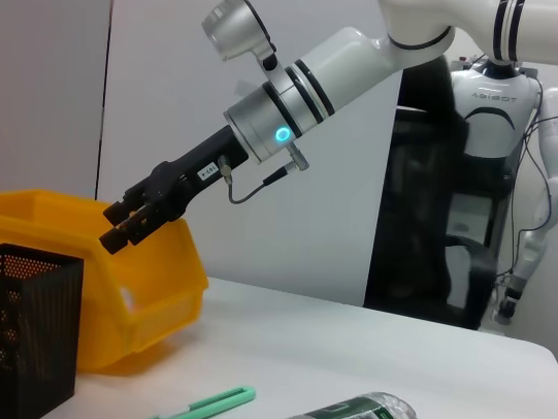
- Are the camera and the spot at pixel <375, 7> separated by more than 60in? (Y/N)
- N
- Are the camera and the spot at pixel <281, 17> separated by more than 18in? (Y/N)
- Y
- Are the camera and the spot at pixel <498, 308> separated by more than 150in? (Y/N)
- N
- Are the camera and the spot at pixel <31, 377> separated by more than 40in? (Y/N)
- N
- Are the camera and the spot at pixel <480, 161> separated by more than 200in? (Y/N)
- N
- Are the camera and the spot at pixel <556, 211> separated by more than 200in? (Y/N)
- N
